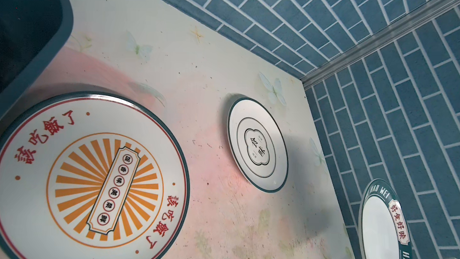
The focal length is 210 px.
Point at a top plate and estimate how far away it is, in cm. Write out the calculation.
Pixel: (258, 147)
Opposite edges: (237, 100), (277, 190)
Apparent size = sqrt((277 - 237)^2 + (190 - 100)^2) = 98 px
True size ≈ 18.2 cm
Depth = focal length * true size / apparent size = 210 * 18.2 / 98 = 39.0 cm
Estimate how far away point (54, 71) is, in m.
0.23
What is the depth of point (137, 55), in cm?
30.6
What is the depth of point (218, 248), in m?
0.30
